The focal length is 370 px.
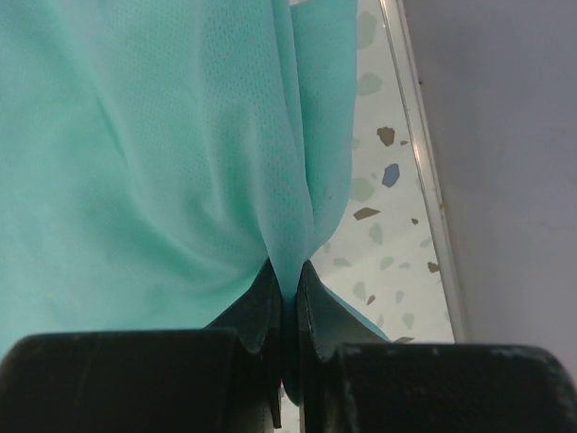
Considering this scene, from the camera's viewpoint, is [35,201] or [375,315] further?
[375,315]

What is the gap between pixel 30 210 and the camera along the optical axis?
0.192 metres

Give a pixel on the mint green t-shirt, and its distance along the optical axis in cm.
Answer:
(172,152), 16.5 cm

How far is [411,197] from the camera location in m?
0.255

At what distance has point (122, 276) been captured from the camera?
198 millimetres

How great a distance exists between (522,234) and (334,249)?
11.8cm

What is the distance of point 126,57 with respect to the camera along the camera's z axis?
157 mm

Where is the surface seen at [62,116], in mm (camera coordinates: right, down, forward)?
(-109, -48, 179)

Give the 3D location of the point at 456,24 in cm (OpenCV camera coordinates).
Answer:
(9.3, -10.6, 20.5)

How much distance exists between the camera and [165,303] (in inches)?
7.86

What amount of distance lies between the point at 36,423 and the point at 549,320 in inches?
11.19

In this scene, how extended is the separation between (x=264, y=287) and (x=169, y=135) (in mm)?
90

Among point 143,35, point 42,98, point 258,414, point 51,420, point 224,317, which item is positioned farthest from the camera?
point 42,98

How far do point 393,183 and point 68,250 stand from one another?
0.649 ft

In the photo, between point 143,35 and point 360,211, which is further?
point 360,211

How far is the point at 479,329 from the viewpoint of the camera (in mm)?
305

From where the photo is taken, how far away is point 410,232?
0.265 meters

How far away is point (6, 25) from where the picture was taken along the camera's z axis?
16.3cm
